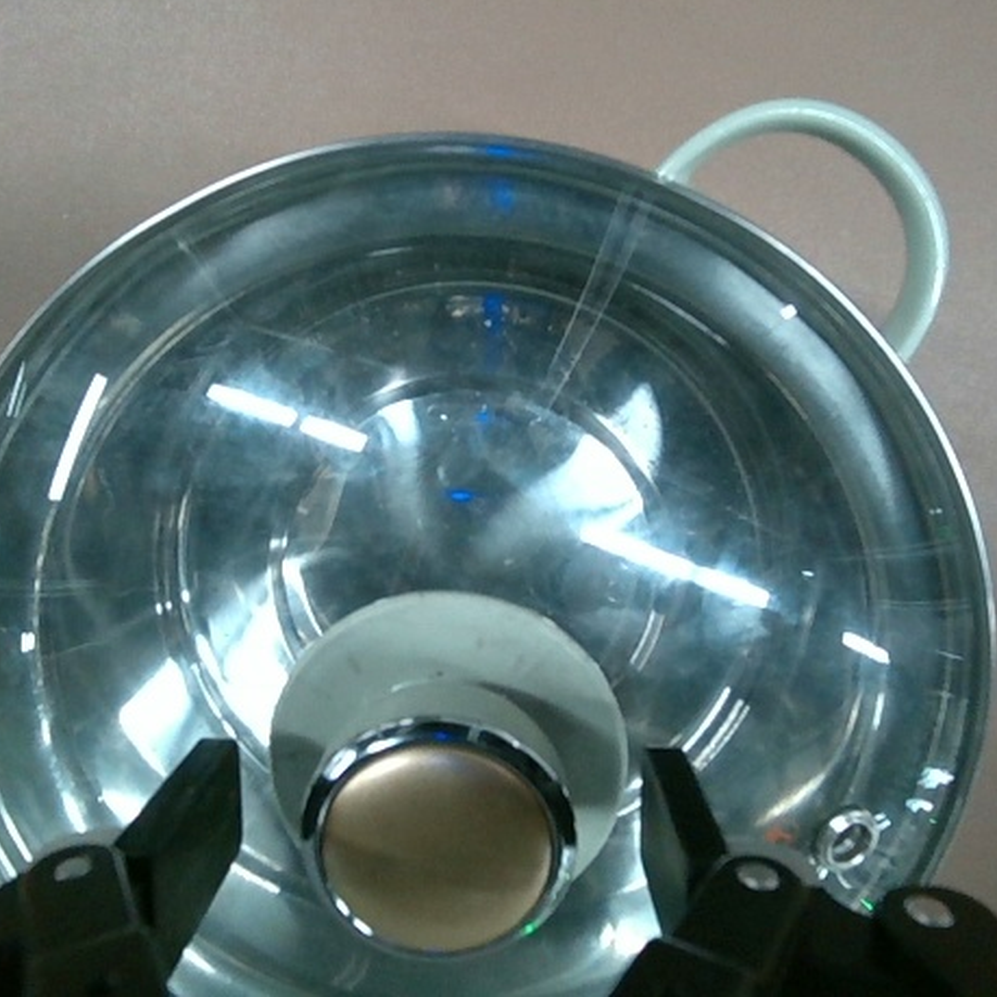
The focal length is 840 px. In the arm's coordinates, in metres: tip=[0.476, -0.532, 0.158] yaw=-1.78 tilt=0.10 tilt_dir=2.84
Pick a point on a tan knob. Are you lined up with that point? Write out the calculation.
Tan knob: at (439, 830)
Spot straight below the gripper: (440, 803)
Offset right in the picture ≈ 0.003 m
Offset up in the picture ≈ 0.016 m, after correcting for the viewing angle (in raw pixels, the point is below the landing spot)
Picture right, in the arm's axes = (cos(yaw), sin(yaw)) = (cos(-1.78), sin(-1.78)) = (-0.208, -0.978)
Picture up, in the arm's axes = (-sin(yaw), cos(yaw)) = (0.978, -0.208)
Move = offset right * picture right + offset up * picture up = 0.003 * (-0.208, -0.978) + 0.016 * (0.978, -0.208) = (0.015, -0.006) m
Goal = tip + move = (0.476, -0.532) + (0.015, -0.006) = (0.491, -0.538) m
Distance to move = sqrt(0.015^2 + (-0.006)^2) = 0.016 m
Lined up (within 0.02 m)? 0.016 < 0.02, so yes
